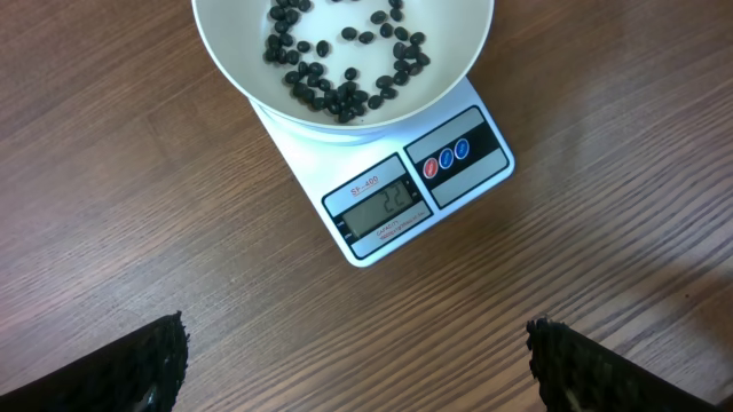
tool tip to the white bowl located at [343, 69]: 8.5 inches
fingertip plane to the white scale located at [408, 196]: 7.3 inches
side shift to align with the white scale located at [408, 196]: right by 1.2 inches
